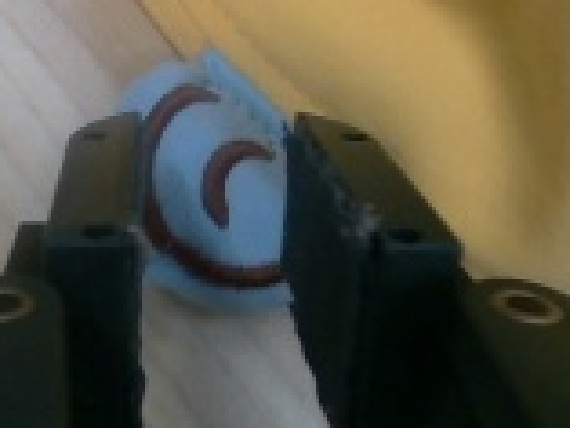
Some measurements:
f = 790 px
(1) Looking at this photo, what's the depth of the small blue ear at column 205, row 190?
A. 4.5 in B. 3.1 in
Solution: A. 4.5 in
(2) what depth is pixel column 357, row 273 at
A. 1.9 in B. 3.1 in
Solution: B. 3.1 in
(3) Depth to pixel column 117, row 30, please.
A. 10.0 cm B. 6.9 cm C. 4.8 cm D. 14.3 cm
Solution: D. 14.3 cm
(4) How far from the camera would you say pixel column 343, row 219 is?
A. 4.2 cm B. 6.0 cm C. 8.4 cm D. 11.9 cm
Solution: C. 8.4 cm
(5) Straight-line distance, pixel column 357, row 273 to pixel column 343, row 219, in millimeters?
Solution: 7 mm
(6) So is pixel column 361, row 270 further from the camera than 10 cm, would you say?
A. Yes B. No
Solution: B. No
